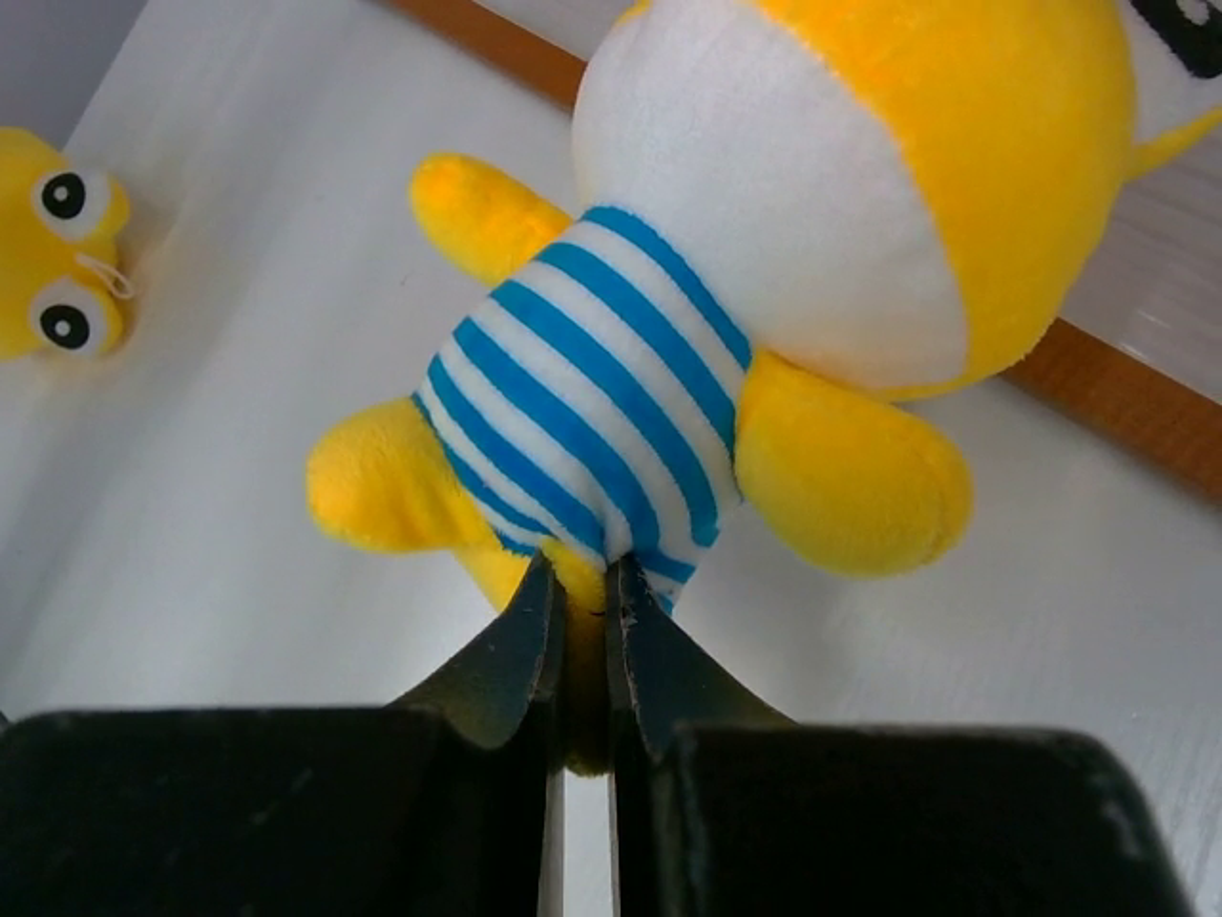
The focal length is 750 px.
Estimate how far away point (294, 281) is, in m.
0.366
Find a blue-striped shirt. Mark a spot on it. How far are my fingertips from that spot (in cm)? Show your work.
Where the fingertips would meet: pixel (592, 566), depth ≈ 14.9 cm
Blue-striped shirt: pixel (579, 402), depth ≈ 13.0 cm
Ahead = object depth - fingertip depth = 13.0 - 14.9 = -1.9 cm
Right of the fingertips ≈ -0.2 cm
Down from the fingertips ≈ -3.1 cm
Total distance = √(ahead² + right² + down²) = √((-1.9)² + (-0.2)² + (-3.1)²) = 3.6 cm
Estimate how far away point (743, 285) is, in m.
0.136
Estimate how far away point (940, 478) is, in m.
0.131
